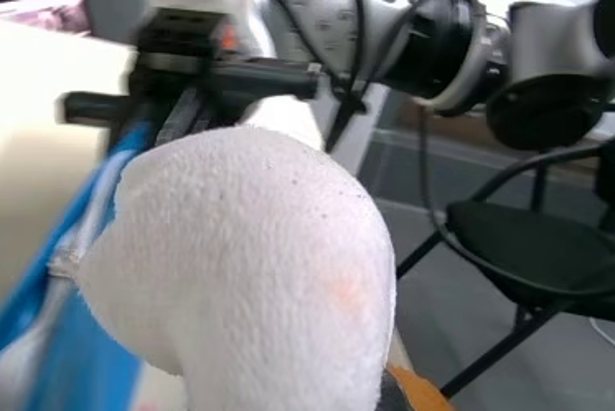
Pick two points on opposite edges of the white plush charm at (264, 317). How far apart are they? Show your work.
Actual size ≈ 2.8 cm
Endpoints: (185, 378), (385, 226)
Size in pixels = sqrt((385 - 185)^2 + (378 - 226)^2) = 251 px
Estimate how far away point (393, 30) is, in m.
0.335
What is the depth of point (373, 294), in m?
0.066
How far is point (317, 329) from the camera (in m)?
0.061
